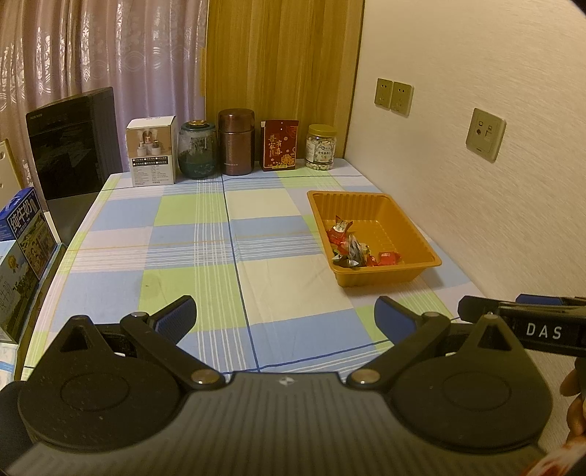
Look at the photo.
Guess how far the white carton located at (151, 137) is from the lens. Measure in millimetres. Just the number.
648
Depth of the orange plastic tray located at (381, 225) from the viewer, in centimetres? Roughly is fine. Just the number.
63
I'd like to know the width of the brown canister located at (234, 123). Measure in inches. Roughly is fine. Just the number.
4
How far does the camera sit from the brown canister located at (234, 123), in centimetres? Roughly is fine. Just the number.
73
